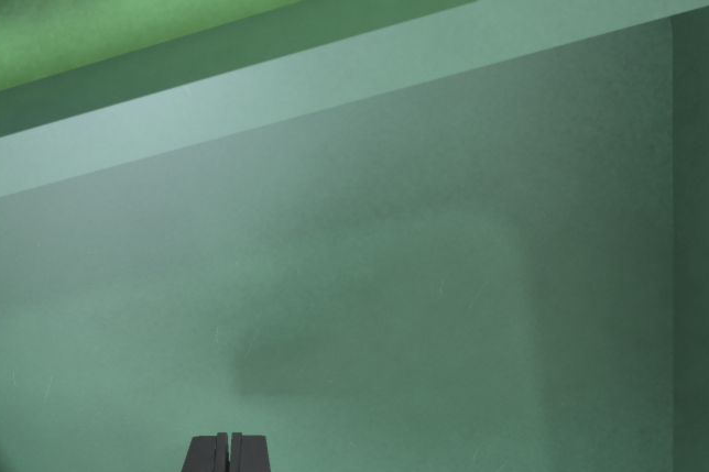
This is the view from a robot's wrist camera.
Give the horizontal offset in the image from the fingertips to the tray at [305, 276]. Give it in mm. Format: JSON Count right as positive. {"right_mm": 16}
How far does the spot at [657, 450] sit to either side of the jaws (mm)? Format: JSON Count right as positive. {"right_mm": 103}
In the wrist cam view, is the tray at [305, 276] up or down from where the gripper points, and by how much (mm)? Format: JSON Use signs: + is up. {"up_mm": 29}
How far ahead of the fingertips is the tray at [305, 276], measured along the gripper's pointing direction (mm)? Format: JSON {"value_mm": 22}
